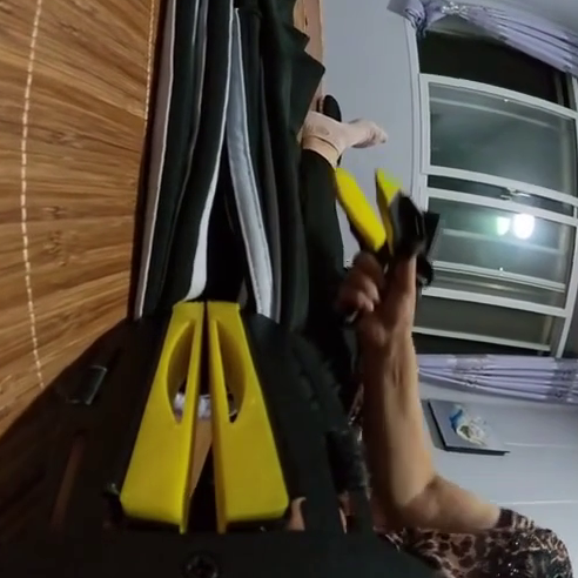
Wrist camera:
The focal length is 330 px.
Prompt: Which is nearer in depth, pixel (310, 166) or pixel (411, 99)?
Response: pixel (310, 166)

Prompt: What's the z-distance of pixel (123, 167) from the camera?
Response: 0.140 meters

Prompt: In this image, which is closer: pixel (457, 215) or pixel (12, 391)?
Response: pixel (12, 391)

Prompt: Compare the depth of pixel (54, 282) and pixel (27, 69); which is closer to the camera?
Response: pixel (27, 69)

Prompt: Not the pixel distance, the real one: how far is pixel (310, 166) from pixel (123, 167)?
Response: 0.671 meters

